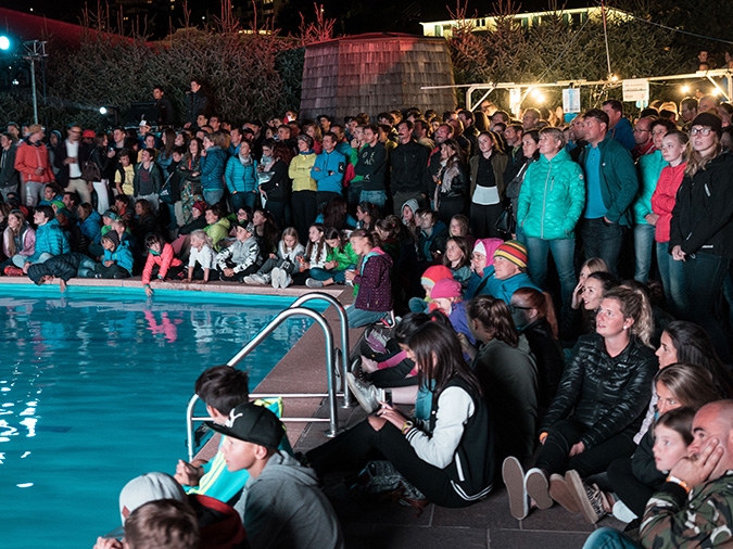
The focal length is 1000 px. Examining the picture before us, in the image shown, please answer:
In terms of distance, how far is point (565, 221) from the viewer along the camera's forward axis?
8184 millimetres

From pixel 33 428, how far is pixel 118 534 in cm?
438

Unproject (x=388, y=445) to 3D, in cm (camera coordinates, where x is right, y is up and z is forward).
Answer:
(10, -83, 485)

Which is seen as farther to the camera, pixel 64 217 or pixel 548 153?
pixel 64 217

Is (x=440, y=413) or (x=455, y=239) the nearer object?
(x=440, y=413)

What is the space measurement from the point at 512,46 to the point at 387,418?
17.4 meters

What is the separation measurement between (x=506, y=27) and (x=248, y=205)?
32.7ft

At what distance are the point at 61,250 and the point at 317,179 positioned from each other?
3625 millimetres

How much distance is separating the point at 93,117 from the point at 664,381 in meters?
21.1

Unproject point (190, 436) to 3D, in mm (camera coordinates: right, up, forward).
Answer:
(-950, -877, 5392)

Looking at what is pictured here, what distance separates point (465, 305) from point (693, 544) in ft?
11.9

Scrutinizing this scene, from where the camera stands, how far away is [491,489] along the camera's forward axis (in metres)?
4.90

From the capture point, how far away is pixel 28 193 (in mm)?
15503

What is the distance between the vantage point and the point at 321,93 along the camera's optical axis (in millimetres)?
19547

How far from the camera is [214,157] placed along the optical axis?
13693 mm

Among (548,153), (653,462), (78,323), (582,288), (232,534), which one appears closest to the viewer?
(232,534)

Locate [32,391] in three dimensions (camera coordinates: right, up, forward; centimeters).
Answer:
(-284, -99, 844)

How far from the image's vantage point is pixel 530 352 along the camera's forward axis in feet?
18.0

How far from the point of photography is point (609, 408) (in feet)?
16.4

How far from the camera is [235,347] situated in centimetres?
988

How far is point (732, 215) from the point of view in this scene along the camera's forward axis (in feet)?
22.3

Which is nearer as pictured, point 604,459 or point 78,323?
point 604,459

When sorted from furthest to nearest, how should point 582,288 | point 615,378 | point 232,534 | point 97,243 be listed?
point 97,243 → point 582,288 → point 615,378 → point 232,534
